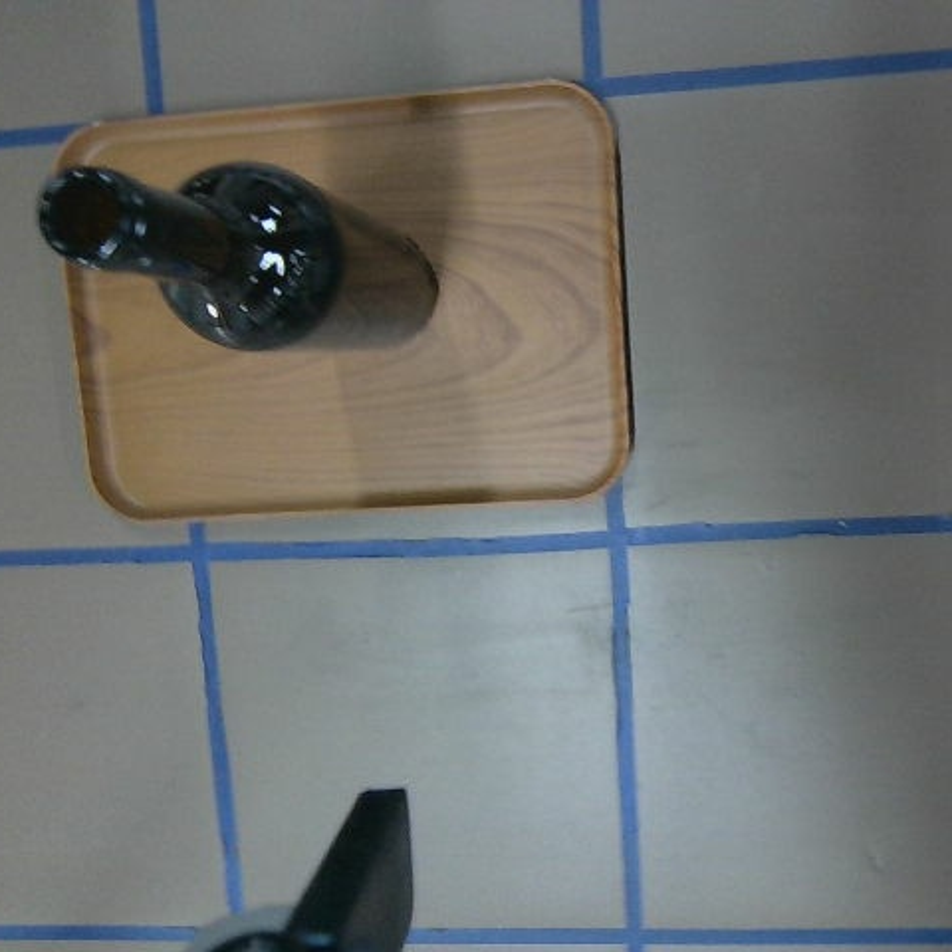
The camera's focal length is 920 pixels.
Could you work out how far sideways the hand must move to line up with the tray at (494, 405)? In millimeters, please.
left by 77 mm

in gripper-cam coordinates, is the tray an up move or a down move?
up

What is the forward (approach-axis) distance from the jaw tips to the tray? In millimeters, please.
about 352 mm

